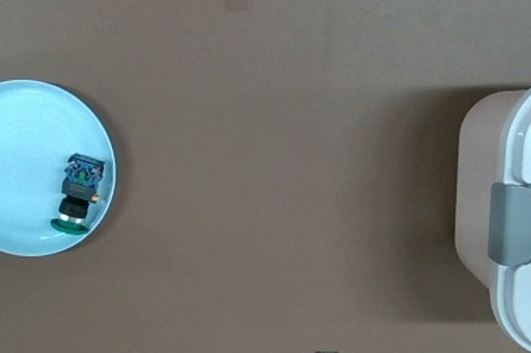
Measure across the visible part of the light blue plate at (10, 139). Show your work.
Physical span ~ 18.3 cm
Edge pixels: (26, 80), (26, 255)
Apparent span = 255 - 80 = 175 px
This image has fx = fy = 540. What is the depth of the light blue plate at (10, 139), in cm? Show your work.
Depth = focal length * physical span / apparent span = 540 * 18.3 / 175 = 56.5 cm
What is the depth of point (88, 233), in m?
0.558
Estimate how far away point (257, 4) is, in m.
0.541
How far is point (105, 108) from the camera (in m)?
0.561
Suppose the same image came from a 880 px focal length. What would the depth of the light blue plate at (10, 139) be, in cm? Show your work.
Depth = focal length * physical span / apparent span = 880 * 18.3 / 175 = 92.0 cm
